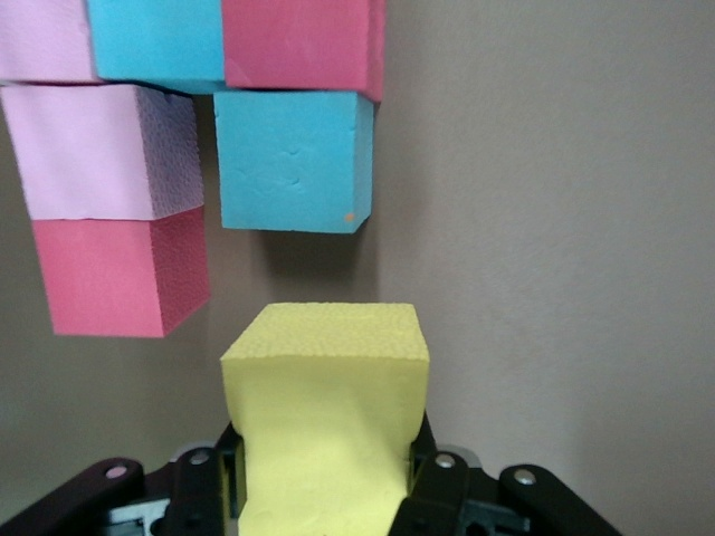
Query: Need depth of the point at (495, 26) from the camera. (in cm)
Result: 20.7 centimeters
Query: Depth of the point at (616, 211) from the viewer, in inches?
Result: 8.8 inches
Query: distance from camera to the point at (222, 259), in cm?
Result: 26.2 centimeters
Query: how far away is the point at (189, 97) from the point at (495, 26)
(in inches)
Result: 6.3 inches
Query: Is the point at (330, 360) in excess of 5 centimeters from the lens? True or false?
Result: true
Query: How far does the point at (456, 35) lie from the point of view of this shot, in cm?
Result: 21.1 centimeters
